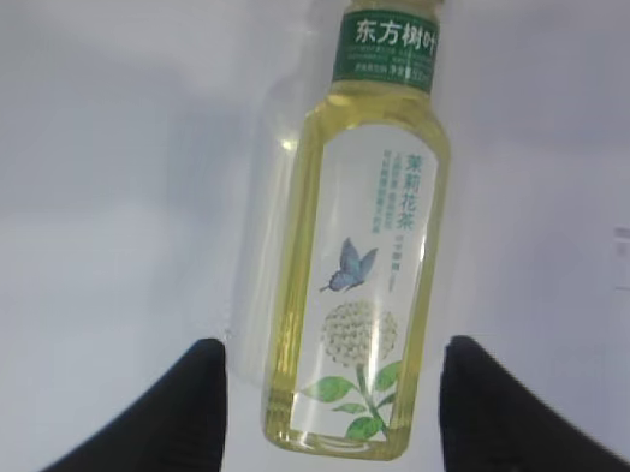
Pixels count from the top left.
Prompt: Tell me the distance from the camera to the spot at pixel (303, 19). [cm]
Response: Depth: 26.7 cm.

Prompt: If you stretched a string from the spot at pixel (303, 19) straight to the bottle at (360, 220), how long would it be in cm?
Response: I'd say 10.8 cm.

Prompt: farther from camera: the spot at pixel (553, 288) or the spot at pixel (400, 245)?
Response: I think the spot at pixel (553, 288).

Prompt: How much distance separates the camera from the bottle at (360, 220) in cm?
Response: 21.6 cm.

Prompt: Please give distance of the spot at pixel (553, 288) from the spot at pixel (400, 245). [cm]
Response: I get 11.4 cm.

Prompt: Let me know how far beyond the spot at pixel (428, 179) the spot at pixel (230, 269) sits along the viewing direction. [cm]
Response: 5.4 cm behind.

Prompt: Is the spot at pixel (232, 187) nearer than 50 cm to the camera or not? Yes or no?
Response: yes

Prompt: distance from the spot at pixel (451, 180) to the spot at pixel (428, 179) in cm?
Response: My estimate is 6.6 cm.

